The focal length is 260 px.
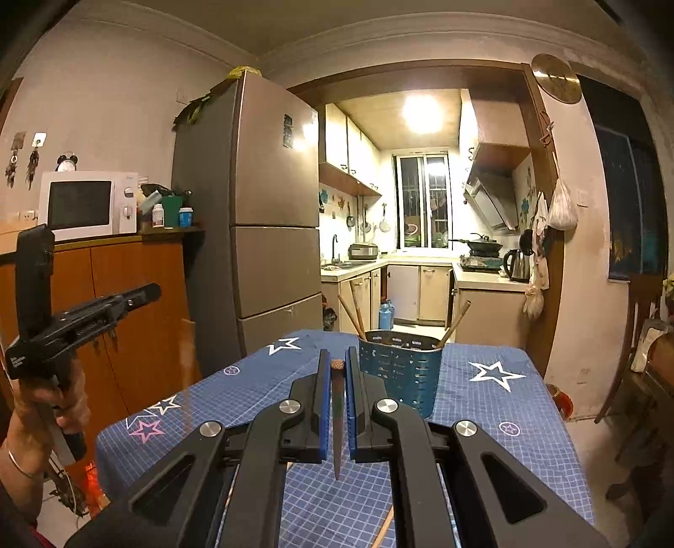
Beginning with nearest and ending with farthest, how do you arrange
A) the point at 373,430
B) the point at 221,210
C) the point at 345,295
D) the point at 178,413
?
the point at 373,430
the point at 178,413
the point at 221,210
the point at 345,295

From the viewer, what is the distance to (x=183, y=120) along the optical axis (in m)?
1.027

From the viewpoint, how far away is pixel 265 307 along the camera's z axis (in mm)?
1048

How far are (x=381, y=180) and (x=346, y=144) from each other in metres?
1.263

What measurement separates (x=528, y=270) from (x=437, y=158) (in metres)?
2.444

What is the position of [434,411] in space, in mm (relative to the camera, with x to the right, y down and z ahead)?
(186, 234, 426)

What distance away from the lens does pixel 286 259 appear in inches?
45.09

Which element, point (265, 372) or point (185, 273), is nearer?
point (265, 372)

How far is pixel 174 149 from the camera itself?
1110 mm

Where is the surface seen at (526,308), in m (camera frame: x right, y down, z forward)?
(1.094, 0.119, 1.192)

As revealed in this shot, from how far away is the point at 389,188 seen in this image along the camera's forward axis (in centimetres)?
338.7

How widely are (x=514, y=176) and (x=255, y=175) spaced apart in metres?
2.000

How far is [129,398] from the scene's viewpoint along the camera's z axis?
687 mm

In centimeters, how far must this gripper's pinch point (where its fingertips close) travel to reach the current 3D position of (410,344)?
37.1

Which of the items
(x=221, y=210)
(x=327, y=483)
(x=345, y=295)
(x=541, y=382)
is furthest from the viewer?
(x=345, y=295)

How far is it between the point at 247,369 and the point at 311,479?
1.308ft

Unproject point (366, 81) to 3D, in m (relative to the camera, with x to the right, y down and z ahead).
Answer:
(0.196, -1.327, 1.273)

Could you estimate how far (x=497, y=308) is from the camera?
139.0 centimetres

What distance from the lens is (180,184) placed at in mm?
1091

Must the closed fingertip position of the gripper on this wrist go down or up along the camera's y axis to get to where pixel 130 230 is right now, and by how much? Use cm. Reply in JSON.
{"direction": "up", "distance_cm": 25.0}

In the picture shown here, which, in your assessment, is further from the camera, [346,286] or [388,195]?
[388,195]

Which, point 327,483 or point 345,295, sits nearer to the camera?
point 327,483

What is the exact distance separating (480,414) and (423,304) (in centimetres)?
274.5

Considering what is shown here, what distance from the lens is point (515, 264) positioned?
1.414 metres

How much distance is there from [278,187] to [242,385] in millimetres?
836

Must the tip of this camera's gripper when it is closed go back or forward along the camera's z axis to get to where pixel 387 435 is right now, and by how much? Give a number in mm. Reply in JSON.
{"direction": "back", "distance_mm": 62}

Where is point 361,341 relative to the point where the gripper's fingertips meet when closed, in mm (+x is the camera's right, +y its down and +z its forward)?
(43, 57, 318)
